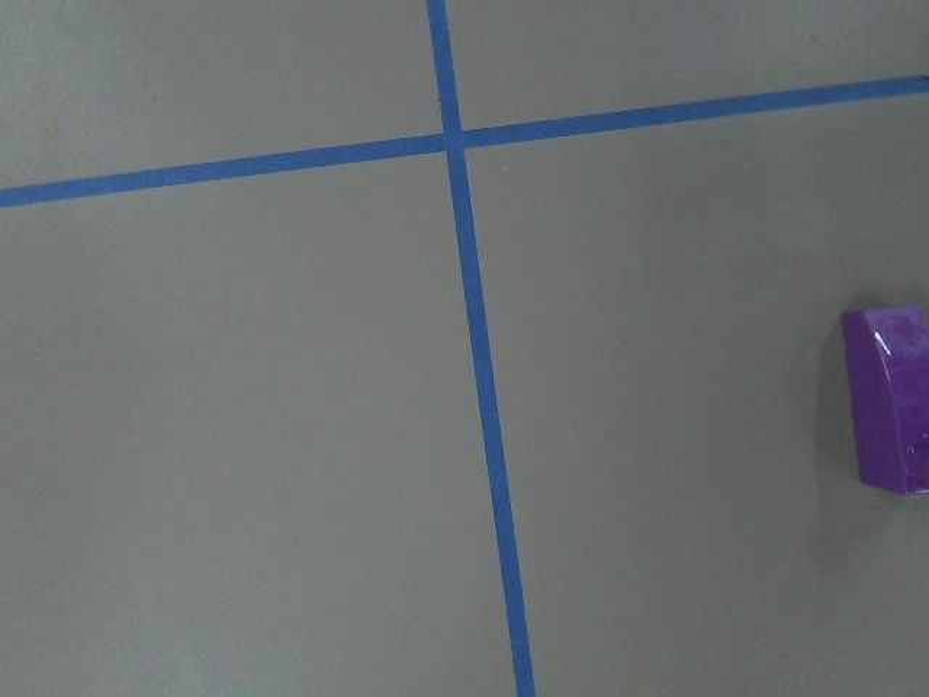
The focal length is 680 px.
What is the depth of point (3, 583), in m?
0.36
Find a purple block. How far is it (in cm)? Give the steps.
Position in the image: (889, 418)
Edges: (884, 308), (884, 490)
Span in pixels = 490 - 308 = 182 px
Actual span ≈ 9.5 cm
Depth = focal length × actual span / span in pixels = 680 × 9.5 / 182 = 35.5 cm
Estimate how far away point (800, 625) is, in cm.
37.0
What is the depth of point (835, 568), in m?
0.37
